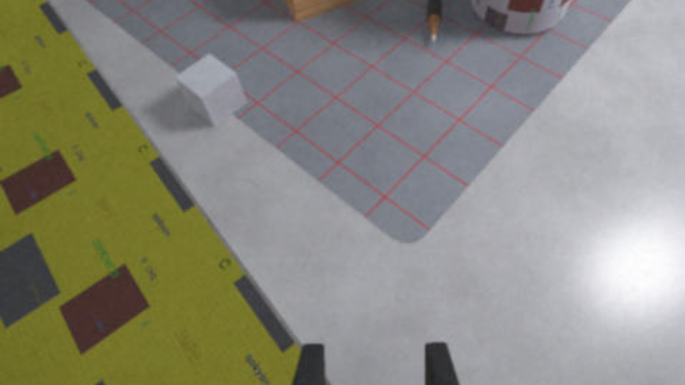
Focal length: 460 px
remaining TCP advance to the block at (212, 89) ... 15.8 centimeters
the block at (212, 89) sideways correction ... 9.2 centimeters left
